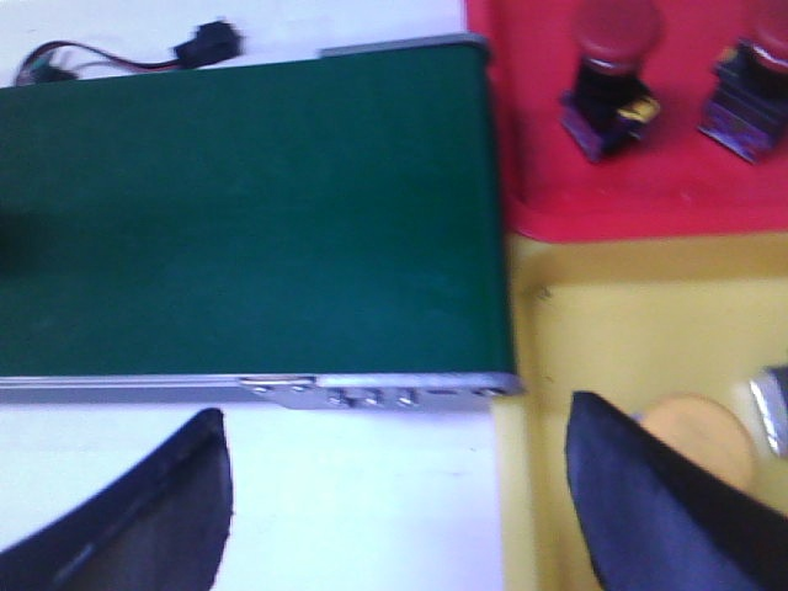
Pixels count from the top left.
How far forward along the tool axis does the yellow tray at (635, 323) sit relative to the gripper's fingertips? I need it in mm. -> 171 mm
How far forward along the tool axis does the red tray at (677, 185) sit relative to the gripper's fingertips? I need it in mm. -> 210 mm
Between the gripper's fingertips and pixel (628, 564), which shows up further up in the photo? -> the gripper's fingertips
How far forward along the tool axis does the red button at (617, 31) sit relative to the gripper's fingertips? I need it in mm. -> 182 mm
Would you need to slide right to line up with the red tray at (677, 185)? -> yes
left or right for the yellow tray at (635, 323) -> right
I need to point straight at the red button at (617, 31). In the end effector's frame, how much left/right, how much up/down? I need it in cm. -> right 9.2 cm, up 7.9 cm
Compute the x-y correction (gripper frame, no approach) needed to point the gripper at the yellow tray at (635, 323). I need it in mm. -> right 114 mm, down 51 mm
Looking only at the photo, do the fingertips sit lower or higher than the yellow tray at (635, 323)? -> lower
